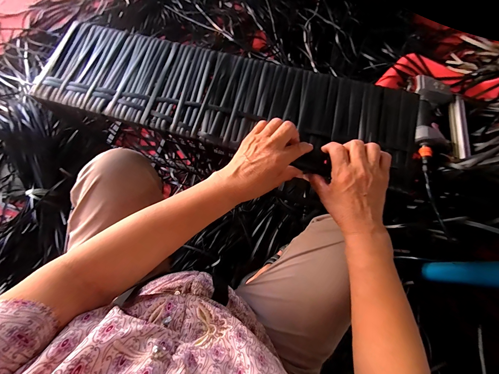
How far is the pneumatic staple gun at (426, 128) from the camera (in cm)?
61.6
